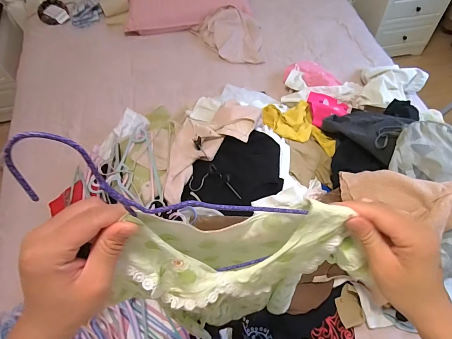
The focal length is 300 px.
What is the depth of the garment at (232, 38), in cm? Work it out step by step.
Opposite edges: (191, 31), (261, 31)
Actual span: about 34.6 cm
Span in pixels = 261 - 191 = 70 px
Distance from the camera = focal length * actual span / span in pixels = 300 * 34.6 / 70 = 148.3 cm
